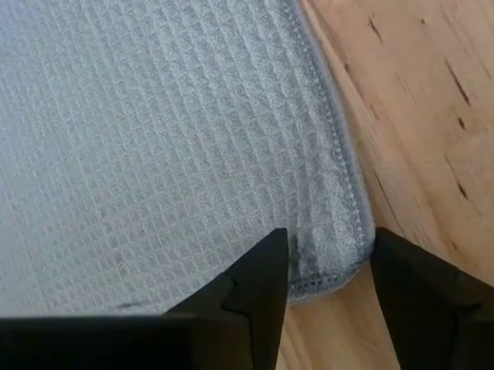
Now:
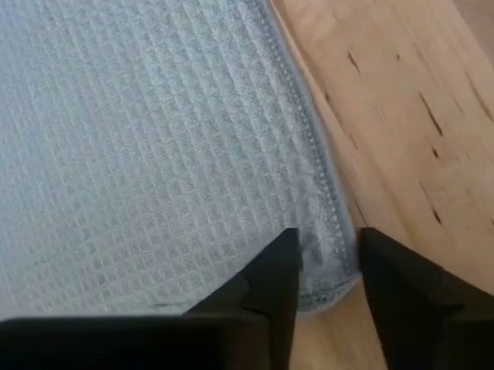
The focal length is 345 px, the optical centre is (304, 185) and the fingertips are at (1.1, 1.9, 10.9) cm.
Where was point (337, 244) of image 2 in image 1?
[353, 222]
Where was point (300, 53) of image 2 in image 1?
[319, 21]
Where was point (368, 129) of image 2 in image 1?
[389, 99]
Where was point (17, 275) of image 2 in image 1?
[37, 254]
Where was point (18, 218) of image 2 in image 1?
[36, 198]
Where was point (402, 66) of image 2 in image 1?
[427, 31]
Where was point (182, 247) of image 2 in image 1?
[197, 225]
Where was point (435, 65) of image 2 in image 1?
[463, 29]
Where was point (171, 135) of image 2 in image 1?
[185, 112]
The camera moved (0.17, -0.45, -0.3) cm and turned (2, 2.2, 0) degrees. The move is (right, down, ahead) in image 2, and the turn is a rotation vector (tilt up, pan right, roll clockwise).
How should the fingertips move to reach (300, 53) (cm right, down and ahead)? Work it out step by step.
Same point in image 1: (319, 21)
Lens distortion: small
Corrected for the turn = (319, 21) rotated by (-2, -2.2, 0) degrees = (306, 36)
Shift in y = 36 - 53 = -17 px
Pixels from centre = 36 - 185 = -149 px
Depth = (focal length * move down - pixels from centre * move ahead) / shift = (345 * (-0.45) - (-149) * (-0.3)) / (-17) = (-155.25 - 44.7) / (-17) = -199.95 / (-17) = 11.8 cm
Right of the camera = (x - centre x) * depth / focal length = (300 - 304) * 11.8 / 345 = -0.1 cm
Down from the camera = (y - centre y) * depth / focal length = (53 - 185) * 11.8 / 345 = -4.5 cm
From the fingertips = (right, down, depth) - fingertips = (-0.1, -4.5, 11.8) - (1.1, 1.9, 10.9) = (-1.2, -6.4, 0.9) cm
Between the fingers? no
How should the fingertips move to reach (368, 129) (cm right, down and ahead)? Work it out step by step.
Same point in image 1: (389, 99)
Lens distortion: small
Corrected for the turn = (389, 99) rotated by (-2, -2.2, 0) degrees = (374, 112)
Shift in y = 112 - 129 = -17 px
Pixels from centre = 112 - 185 = -73 px
Depth = (focal length * move down - pixels from centre * move ahead) / shift = (345 * (-0.45) - (-73) * (-0.3)) / (-17) = (-155.25 - 21.9) / (-17) = -177.15 / (-17) = 10.4 cm
Right of the camera = (x - centre x) * depth / focal length = (368 - 304) * 10.4 / 345 = 1.9 cm
Down from the camera = (y - centre y) * depth / focal length = (129 - 185) * 10.4 / 345 = -1.7 cm
From the fingertips = (right, down, depth) - fingertips = (1.9, -1.7, 10.4) - (1.1, 1.9, 10.9) = (0.8, -3.6, -0.5) cm
Between the fingers? no
